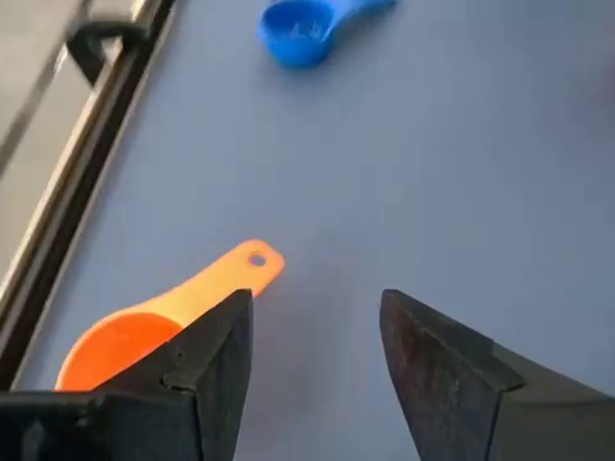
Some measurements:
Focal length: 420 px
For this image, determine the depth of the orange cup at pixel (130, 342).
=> 20.5 cm.
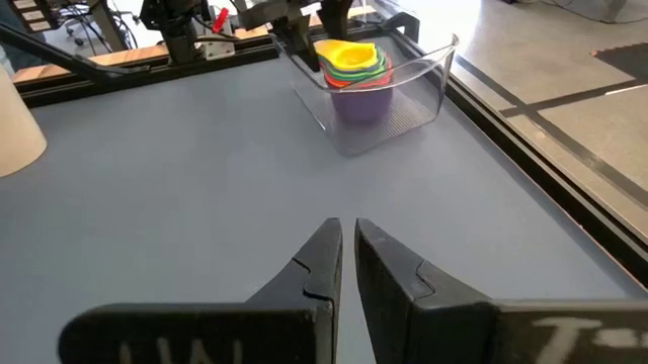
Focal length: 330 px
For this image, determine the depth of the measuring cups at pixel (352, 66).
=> 39.6 cm.
